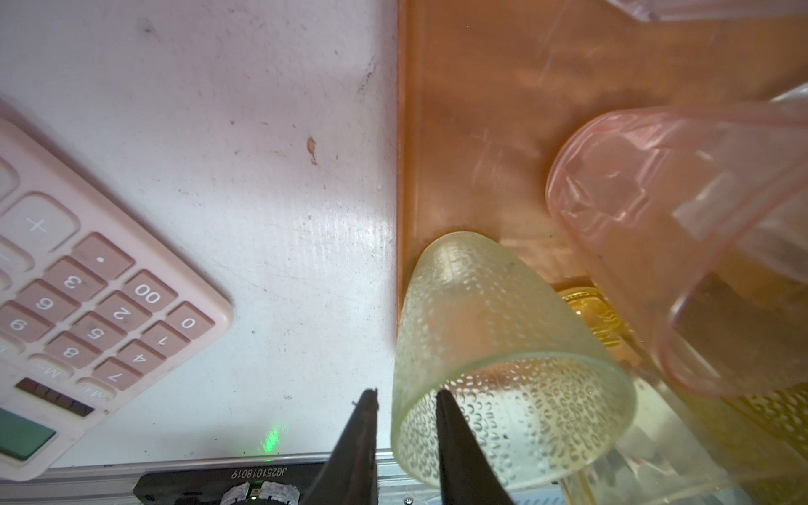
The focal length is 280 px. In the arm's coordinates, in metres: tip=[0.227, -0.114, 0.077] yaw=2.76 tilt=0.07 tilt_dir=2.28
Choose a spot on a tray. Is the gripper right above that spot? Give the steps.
Tray: pixel (480, 109)
Going straight down, the gripper lands at: (403, 412)
Offset right in the image: about 0.035 m
Offset up in the image: about 0.081 m
Image right, in the arm's axes = (cos(yaw), sin(yaw)) = (cos(2.76), sin(2.76)) = (-0.928, 0.372)
Image up, in the arm's axes = (-sin(yaw), cos(yaw)) = (-0.372, -0.928)
Move = offset right * image right + offset up * image up = 0.035 * (-0.928, 0.372) + 0.081 * (-0.372, -0.928) = (-0.063, -0.062) m
Goal = tip + move = (0.227, -0.114) + (-0.063, -0.062) = (0.164, -0.176) m
Distance to move = sqrt((-0.063)^2 + (-0.062)^2) = 0.088 m
Lined up (within 0.02 m)? 0.088 >= 0.02, so no
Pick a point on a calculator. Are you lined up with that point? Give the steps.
Calculator: pixel (87, 285)
Going straight down, the gripper lands at: (403, 412)
Offset right in the image: about -0.137 m
Offset up in the image: about 0.015 m
Image right, in the arm's axes = (cos(yaw), sin(yaw)) = (cos(2.76), sin(2.76)) = (-0.928, 0.372)
Image up, in the arm's axes = (-sin(yaw), cos(yaw)) = (-0.372, -0.928)
Move = offset right * image right + offset up * image up = -0.137 * (-0.928, 0.372) + 0.015 * (-0.372, -0.928) = (0.122, -0.065) m
Goal = tip + move = (0.227, -0.114) + (0.122, -0.065) = (0.349, -0.179) m
Distance to move = sqrt(0.122^2 + (-0.065)^2) = 0.138 m
Lined up (within 0.02 m)? 0.138 >= 0.02, so no
